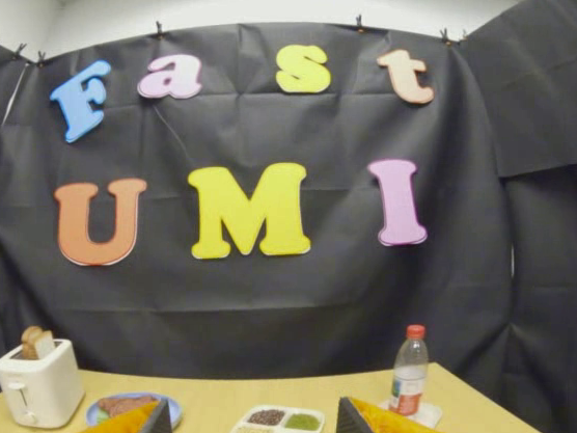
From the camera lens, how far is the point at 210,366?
0.858 m

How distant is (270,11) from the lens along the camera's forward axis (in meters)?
1.156

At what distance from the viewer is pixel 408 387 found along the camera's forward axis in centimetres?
45.1

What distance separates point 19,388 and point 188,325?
55.7 centimetres

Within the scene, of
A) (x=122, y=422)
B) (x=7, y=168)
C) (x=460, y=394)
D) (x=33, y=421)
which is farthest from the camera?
(x=7, y=168)

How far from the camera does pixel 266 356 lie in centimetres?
88.1

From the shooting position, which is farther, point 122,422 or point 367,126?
point 367,126

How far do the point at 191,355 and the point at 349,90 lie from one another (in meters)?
1.115

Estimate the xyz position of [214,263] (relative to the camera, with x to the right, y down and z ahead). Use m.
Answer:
(-0.211, 0.151, 0.931)

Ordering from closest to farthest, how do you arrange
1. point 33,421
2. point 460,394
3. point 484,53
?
point 33,421 → point 460,394 → point 484,53

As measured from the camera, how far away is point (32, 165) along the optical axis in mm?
864

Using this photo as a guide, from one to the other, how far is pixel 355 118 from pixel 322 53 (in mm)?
345

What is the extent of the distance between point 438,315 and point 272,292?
53.4 centimetres

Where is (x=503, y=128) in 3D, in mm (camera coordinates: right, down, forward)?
(792, -399, 999)

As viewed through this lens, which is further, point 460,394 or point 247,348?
point 247,348

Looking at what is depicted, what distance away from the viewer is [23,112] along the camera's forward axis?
871 millimetres

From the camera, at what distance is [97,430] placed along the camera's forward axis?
3.24 inches

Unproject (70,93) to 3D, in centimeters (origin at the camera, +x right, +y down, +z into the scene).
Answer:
(-77.4, -55.2, 95.3)

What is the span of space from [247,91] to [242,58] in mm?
178

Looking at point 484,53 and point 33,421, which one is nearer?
point 33,421

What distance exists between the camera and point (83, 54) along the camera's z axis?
3.287ft

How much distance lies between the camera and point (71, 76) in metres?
0.976

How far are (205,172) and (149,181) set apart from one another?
0.174m
